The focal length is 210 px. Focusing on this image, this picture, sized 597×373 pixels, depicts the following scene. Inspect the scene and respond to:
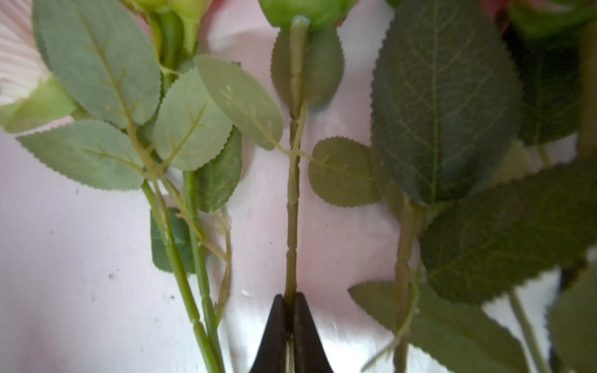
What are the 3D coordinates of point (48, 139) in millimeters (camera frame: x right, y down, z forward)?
(-110, -20, 97)

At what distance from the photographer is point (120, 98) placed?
93mm

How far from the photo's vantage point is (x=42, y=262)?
0.452 ft

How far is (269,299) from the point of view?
4.25 inches

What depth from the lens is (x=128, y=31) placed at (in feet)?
0.285

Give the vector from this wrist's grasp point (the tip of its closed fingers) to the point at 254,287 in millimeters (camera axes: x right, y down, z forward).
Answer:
(-15, -1, 15)

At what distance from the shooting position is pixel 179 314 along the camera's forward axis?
11.7 centimetres

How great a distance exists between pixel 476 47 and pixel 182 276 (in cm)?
14.0

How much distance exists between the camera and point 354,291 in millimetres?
98

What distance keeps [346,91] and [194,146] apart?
2.99 inches

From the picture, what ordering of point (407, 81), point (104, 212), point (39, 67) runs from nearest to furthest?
point (407, 81)
point (39, 67)
point (104, 212)

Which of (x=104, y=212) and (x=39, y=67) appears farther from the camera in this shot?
(x=104, y=212)

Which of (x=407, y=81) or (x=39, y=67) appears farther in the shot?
(x=39, y=67)

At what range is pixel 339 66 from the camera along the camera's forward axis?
88 mm

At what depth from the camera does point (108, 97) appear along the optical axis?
0.092 metres

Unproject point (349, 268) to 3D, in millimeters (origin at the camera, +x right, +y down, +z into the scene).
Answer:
(30, 37, 100)

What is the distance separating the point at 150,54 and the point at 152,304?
0.123m

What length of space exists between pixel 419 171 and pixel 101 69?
0.131 metres

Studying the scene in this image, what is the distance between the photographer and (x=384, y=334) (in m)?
0.096

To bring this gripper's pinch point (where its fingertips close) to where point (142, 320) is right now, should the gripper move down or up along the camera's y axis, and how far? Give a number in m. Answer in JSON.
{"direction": "down", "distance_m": 0.023}

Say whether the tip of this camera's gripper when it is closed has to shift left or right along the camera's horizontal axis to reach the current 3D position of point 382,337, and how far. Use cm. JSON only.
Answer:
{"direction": "right", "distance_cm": 4.6}

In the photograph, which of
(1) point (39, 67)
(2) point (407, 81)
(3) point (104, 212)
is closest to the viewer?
(2) point (407, 81)

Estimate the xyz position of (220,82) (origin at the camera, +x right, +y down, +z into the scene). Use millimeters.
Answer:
(-28, -41, 89)

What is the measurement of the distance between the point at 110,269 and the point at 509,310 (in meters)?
0.204

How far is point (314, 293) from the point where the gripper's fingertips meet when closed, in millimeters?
17

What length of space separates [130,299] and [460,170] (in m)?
0.173

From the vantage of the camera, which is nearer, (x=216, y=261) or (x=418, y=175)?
(x=418, y=175)
